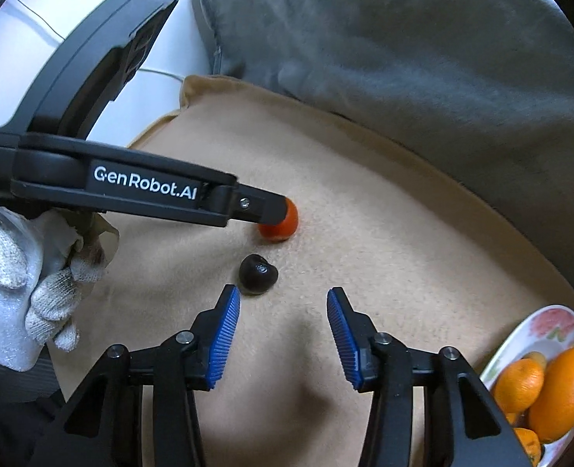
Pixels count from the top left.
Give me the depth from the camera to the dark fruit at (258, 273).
Roughly 16.1 cm.
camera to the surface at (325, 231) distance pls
Roughly 18.3 cm.
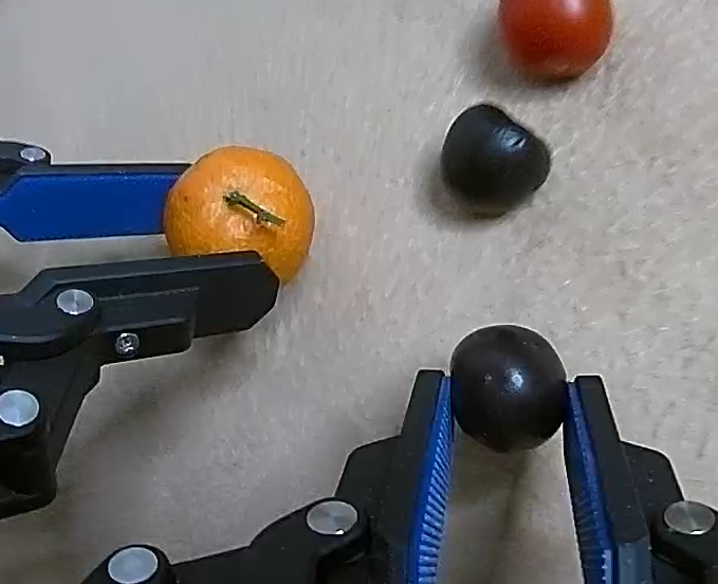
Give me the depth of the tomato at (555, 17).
Roughly 15.0 cm.
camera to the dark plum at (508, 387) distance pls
Roughly 11.6 cm.
